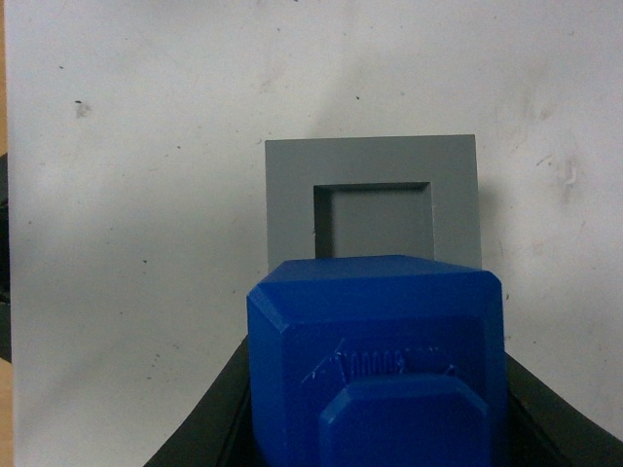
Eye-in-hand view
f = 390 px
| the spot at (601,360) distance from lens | 9.4 inches. |
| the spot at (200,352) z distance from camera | 9.3 inches. |
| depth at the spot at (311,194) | 6.6 inches. |
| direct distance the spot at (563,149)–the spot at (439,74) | 3.6 inches. |
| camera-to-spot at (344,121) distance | 9.6 inches. |
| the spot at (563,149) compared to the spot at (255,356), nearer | The spot at (255,356). |
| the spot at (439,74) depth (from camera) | 9.7 inches. |
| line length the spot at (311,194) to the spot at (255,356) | 4.2 inches. |
